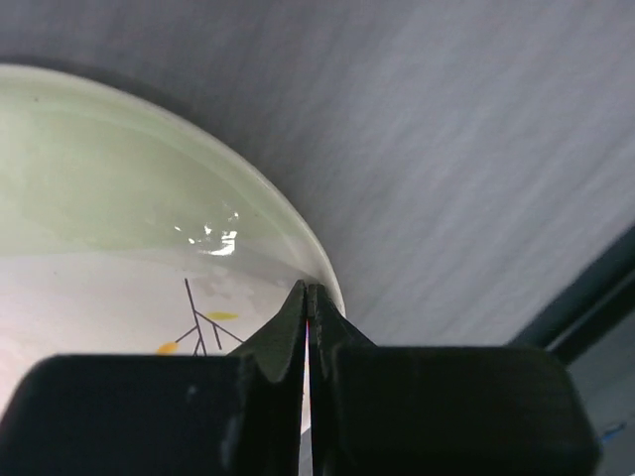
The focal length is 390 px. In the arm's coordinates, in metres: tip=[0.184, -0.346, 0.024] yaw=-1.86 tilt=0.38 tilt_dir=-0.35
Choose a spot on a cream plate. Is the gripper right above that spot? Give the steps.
Cream plate: at (142, 228)
Going straight down, the gripper lands at: (309, 278)
Offset right in the image ≈ -0.060 m
Offset up in the image ≈ 0.025 m
Image right, in the arm's axes = (cos(yaw), sin(yaw)) = (cos(-1.86), sin(-1.86)) = (-0.285, -0.958)
Image up, in the arm's axes = (-sin(yaw), cos(yaw)) = (0.958, -0.285)
Move = offset right × image right + offset up × image up = -0.060 × (-0.285, -0.958) + 0.025 × (0.958, -0.285) = (0.041, 0.050) m
Goal = tip + move = (0.184, -0.346) + (0.041, 0.050) = (0.225, -0.296) m
Distance to move = √(0.041² + 0.050²) = 0.065 m
Lined up (within 0.02 m)? 0.065 ≥ 0.02, so no
